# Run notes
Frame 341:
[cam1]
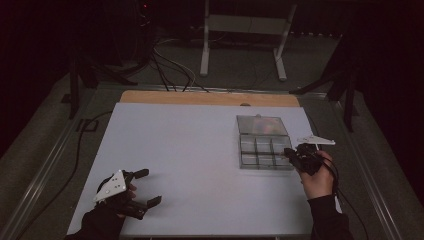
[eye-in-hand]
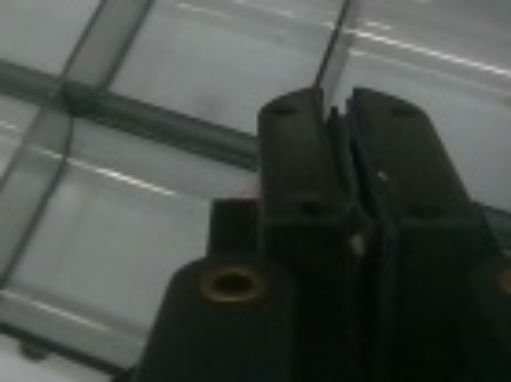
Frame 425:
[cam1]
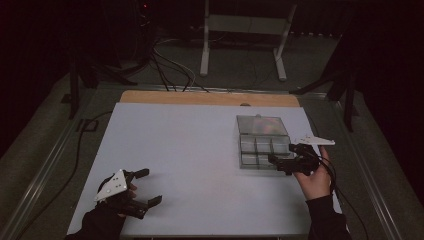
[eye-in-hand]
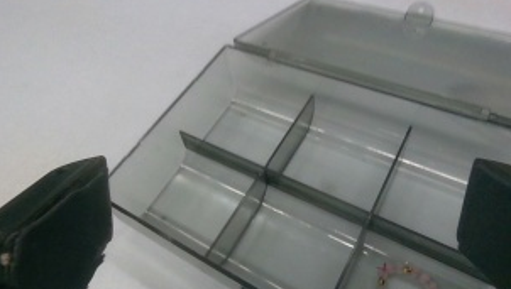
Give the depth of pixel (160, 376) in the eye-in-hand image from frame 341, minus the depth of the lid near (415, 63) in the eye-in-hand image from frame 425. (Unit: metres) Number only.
-0.200
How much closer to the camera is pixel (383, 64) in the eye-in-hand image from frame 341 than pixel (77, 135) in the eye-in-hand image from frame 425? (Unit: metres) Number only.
0.049
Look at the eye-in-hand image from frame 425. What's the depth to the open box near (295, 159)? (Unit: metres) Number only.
0.227
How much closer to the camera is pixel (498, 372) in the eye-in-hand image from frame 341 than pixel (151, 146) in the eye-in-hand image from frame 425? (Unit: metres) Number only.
0.136
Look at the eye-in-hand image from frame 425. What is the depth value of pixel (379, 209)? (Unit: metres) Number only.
0.199
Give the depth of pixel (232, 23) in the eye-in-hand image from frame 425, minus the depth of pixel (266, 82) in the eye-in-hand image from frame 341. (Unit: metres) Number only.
0.106
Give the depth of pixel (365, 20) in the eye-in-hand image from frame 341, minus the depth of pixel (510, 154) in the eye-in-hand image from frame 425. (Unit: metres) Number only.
0.033
